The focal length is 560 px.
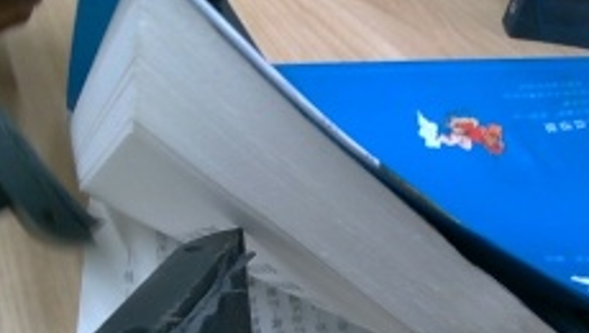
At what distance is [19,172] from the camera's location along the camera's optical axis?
147 mm

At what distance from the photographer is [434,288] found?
0.13 metres

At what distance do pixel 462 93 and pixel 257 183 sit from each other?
0.13 metres

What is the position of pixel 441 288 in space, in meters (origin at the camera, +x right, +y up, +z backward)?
(0.035, -0.029, -0.127)

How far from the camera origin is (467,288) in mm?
126

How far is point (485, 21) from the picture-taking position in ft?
1.03

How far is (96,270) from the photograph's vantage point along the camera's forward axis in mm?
193

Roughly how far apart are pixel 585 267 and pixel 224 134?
12.0cm

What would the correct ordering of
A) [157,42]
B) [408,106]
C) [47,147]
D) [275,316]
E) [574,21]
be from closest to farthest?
1. [157,42]
2. [275,316]
3. [408,106]
4. [47,147]
5. [574,21]

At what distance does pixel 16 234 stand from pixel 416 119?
14.7 centimetres

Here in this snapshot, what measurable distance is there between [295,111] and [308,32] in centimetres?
18.4

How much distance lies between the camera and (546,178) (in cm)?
19.1

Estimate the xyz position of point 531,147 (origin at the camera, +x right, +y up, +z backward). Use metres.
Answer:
(0.090, 0.008, -0.202)

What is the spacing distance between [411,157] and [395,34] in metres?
0.12

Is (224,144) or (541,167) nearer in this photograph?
(224,144)

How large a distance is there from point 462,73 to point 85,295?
0.17 m

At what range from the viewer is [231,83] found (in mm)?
120

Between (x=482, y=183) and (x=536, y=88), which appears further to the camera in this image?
(x=536, y=88)

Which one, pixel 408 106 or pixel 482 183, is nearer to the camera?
pixel 482 183

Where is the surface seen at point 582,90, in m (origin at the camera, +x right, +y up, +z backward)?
(0.123, 0.033, -0.226)

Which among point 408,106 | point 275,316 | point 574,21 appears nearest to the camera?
point 275,316

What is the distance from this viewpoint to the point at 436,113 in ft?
0.70

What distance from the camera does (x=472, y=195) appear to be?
0.18 meters
